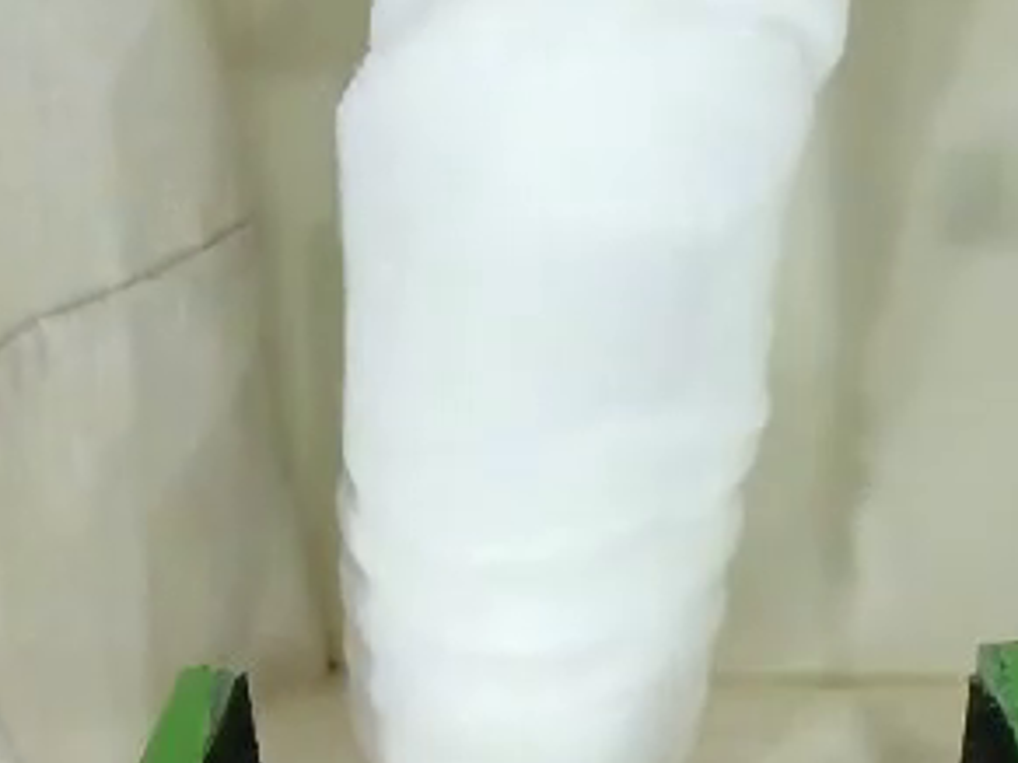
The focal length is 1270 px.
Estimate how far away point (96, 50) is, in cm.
21.8
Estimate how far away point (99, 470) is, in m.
0.233
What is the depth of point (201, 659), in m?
0.276
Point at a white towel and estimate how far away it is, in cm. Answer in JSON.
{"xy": [578, 316], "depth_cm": 20.9}
